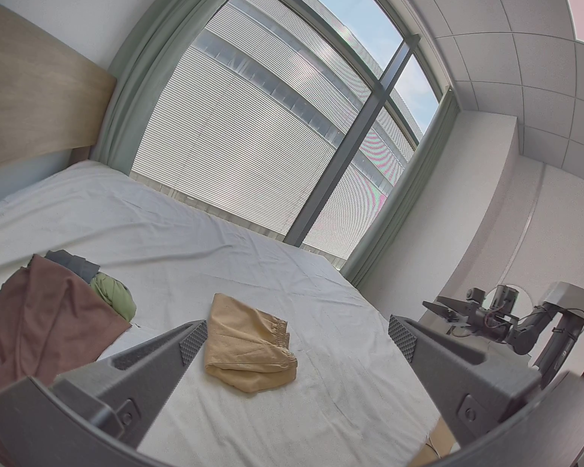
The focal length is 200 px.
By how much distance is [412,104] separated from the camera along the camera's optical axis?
1715 millimetres

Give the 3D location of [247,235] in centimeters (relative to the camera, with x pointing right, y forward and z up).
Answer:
(-28.9, 126.5, -1.3)

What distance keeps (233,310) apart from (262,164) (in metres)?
1.105

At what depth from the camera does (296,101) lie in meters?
1.258

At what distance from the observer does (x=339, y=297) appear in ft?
3.745

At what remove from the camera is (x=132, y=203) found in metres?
0.720

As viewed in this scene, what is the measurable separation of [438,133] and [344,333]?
2.399 meters

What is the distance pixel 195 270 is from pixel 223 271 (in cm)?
12.1

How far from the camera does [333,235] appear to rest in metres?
1.862

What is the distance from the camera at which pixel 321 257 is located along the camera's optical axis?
5.926 feet

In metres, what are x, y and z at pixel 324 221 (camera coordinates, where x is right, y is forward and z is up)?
(0.296, 1.746, 0.108)

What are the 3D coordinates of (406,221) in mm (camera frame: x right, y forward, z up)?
(1321, 2043, 125)

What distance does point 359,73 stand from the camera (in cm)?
135.2

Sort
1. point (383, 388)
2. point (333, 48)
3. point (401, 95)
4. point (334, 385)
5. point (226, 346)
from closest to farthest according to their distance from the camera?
point (226, 346)
point (334, 385)
point (383, 388)
point (333, 48)
point (401, 95)

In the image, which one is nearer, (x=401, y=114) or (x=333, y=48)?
(x=333, y=48)

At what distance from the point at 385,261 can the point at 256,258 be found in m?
1.650

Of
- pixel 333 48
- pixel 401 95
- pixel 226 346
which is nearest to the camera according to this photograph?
pixel 226 346

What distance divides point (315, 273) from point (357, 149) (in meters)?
1.084

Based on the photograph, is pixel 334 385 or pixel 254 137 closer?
pixel 334 385

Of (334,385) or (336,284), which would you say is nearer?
(334,385)

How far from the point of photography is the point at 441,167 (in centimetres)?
188.0

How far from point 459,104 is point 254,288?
10.399ft

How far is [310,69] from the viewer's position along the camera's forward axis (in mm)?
1178
